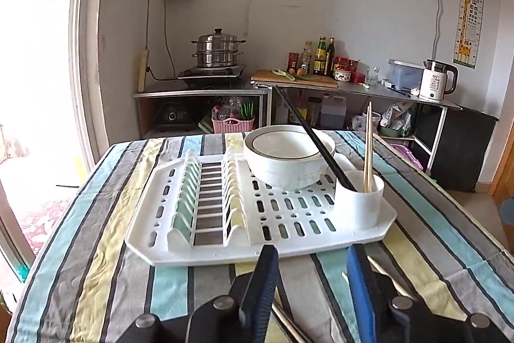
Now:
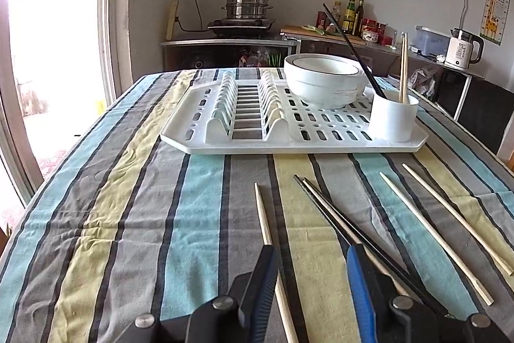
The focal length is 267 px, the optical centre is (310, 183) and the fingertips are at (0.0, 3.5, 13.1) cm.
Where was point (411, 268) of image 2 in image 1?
out of view
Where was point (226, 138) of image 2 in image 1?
[188, 246]
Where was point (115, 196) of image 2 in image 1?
[92, 309]
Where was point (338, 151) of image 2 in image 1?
[299, 254]
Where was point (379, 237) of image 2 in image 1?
out of view
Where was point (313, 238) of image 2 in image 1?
out of view
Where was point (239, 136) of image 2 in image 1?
[200, 241]
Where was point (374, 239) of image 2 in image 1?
out of view
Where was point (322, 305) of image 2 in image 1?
out of view
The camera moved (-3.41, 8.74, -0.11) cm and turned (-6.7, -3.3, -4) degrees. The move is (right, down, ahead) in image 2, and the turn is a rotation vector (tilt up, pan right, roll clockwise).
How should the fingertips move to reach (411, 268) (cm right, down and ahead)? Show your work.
In image 1: out of view, so can't triangulate
Estimated depth ≈ 21.1 cm
Right of the camera ≈ 8.7 cm
Down from the camera ≈ 7.4 cm
From the fingertips = (right, down, depth) − fingertips = (8.7, 7.4, 21.1) − (0.0, 3.5, 13.1) = (8.7, 3.9, 8.0) cm
Between the fingers? no
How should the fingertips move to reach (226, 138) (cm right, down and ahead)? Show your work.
In image 1: (188, 246)
Lens distortion: too large to triangulate
Estimated depth ≈ 31.5 cm
Right of the camera ≈ -10.4 cm
Down from the camera ≈ -5.5 cm
From the fingertips = (right, down, depth) − fingertips = (-10.4, -5.5, 31.5) − (0.0, 3.5, 13.1) = (-10.4, -9.0, 18.4) cm
Between the fingers? no
